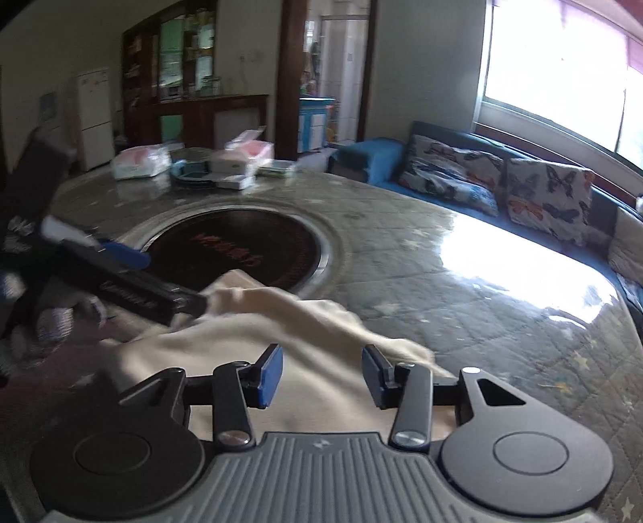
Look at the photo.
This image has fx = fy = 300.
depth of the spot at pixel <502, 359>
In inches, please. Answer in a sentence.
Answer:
In this image, the depth of the spot at pixel <502, 359> is roughly 9.1 inches.
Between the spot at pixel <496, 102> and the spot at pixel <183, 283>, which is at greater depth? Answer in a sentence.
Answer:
Of the pair the spot at pixel <496, 102> and the spot at pixel <183, 283>, the one farther out is the spot at pixel <496, 102>.
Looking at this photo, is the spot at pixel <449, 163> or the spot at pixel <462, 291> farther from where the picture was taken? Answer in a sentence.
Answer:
Between the spot at pixel <449, 163> and the spot at pixel <462, 291>, the more distant from the lens is the spot at pixel <449, 163>.
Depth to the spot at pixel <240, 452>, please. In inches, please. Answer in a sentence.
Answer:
Measured from the camera, the spot at pixel <240, 452> is 1.9 inches away.
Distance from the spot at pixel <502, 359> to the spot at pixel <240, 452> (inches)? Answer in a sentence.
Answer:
The estimated distance from the spot at pixel <502, 359> to the spot at pixel <240, 452> is 10.3 inches.
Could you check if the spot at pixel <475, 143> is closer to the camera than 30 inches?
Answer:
no
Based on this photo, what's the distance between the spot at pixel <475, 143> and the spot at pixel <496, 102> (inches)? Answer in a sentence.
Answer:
From the spot at pixel <475, 143> to the spot at pixel <496, 102> it is 35.6 inches.
